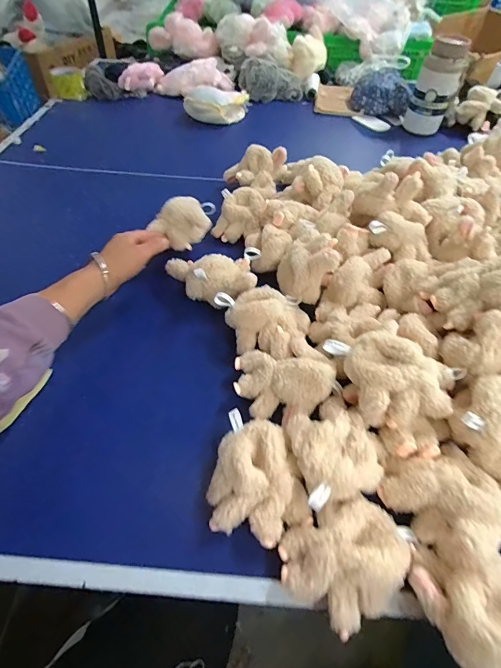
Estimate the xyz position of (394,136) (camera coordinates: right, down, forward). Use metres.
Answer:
(0.387, -0.531, 0.992)

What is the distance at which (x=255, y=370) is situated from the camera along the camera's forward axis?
1.525 feet

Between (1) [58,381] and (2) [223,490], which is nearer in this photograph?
(2) [223,490]

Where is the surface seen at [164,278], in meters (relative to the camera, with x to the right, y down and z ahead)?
(-0.140, -0.090, 0.597)

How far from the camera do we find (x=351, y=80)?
1175 millimetres

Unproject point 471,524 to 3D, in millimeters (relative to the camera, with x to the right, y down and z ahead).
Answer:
(197, 169, 328)

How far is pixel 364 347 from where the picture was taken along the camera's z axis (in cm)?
42.0

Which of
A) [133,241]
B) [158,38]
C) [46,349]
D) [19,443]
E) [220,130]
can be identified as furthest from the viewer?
[158,38]

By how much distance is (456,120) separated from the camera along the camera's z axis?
0.994 metres

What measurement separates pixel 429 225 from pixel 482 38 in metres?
2.097

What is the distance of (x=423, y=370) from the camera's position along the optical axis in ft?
1.313

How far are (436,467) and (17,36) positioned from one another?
2.712 meters

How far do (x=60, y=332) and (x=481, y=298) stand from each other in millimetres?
496

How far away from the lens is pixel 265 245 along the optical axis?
58.6cm

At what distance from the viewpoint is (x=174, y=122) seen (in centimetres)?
102.7

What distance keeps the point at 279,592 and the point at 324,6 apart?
1545 millimetres

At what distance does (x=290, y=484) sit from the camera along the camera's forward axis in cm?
37.8

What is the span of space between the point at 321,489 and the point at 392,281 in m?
0.308

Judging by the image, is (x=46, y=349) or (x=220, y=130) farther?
(x=220, y=130)

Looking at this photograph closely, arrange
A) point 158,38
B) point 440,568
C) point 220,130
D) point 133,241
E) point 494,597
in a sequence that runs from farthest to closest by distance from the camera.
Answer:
point 158,38
point 220,130
point 133,241
point 440,568
point 494,597

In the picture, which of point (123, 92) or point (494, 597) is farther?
point (123, 92)

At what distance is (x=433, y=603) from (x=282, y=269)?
430 millimetres

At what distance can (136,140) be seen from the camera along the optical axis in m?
1.007
